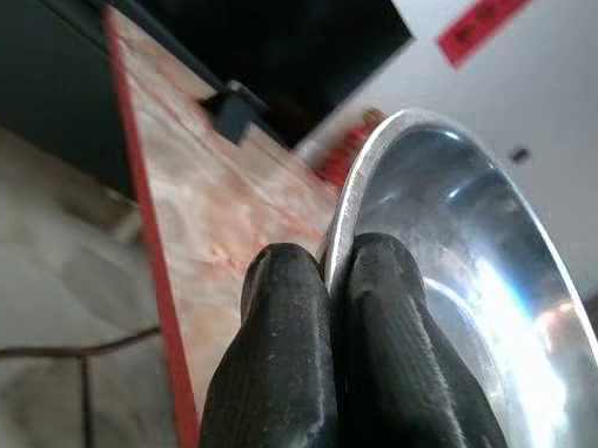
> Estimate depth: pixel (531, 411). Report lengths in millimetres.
Approximately 203 mm.
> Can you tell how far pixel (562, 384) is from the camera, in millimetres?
209 mm, roughly.
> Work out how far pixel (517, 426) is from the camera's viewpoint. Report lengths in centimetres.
That's 19.8 cm.
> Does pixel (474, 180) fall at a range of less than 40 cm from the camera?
yep
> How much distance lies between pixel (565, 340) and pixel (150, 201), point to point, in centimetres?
About 34.7 cm apart.
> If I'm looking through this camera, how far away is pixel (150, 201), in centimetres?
Looks like 43.7 cm.
